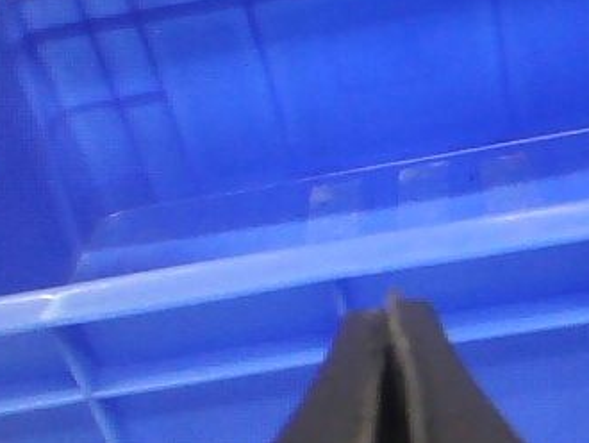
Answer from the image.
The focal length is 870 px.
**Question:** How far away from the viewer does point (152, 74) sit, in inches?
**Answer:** 20.0in.

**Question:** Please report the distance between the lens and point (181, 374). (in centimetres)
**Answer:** 22.6cm.

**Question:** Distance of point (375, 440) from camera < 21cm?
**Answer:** Yes.

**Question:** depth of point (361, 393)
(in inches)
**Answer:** 3.6in.

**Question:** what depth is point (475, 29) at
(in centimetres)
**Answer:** 47.5cm.

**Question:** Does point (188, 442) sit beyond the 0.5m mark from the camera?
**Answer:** No.

